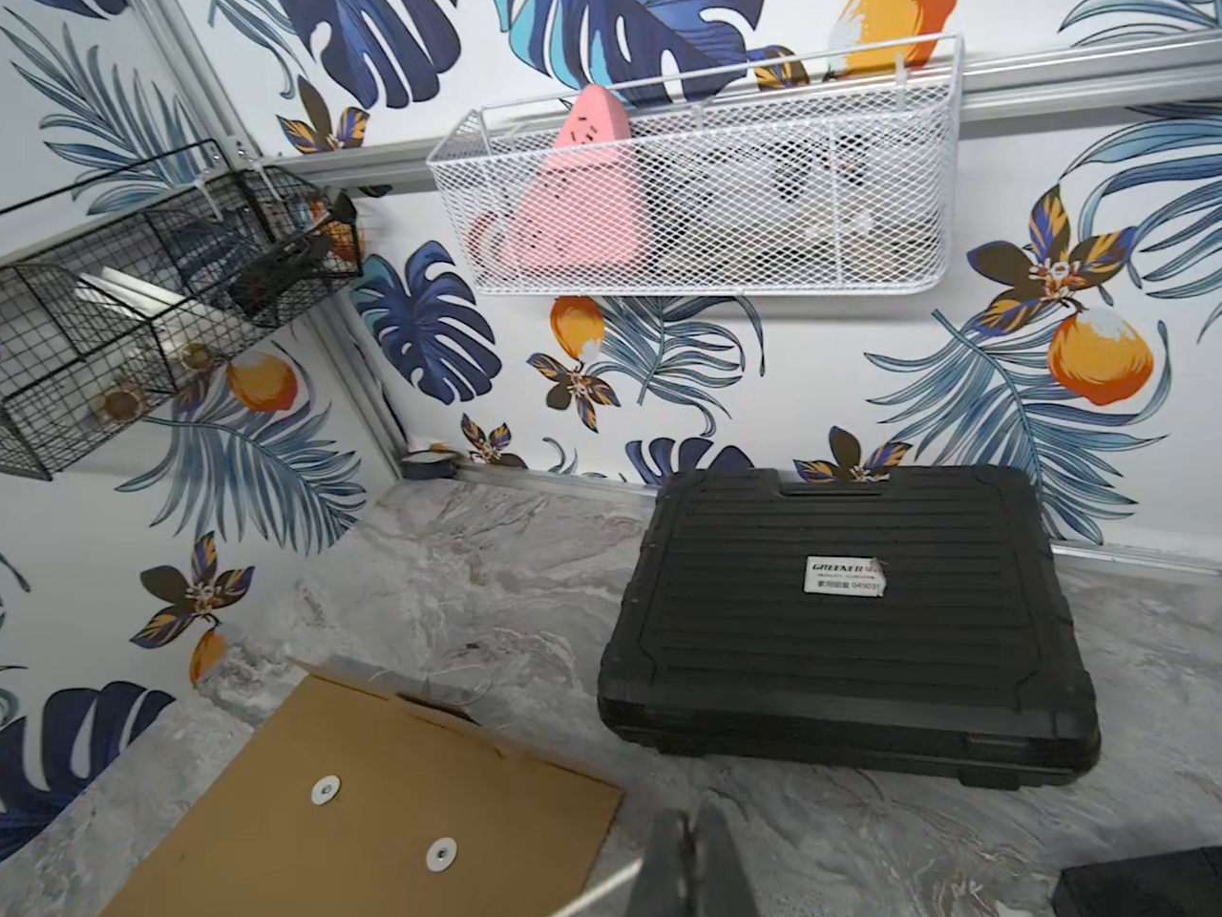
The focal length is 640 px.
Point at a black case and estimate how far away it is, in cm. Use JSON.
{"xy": [937, 678], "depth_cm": 47.3}
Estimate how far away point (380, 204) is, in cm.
73.1
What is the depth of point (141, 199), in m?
0.659
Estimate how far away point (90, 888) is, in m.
0.545
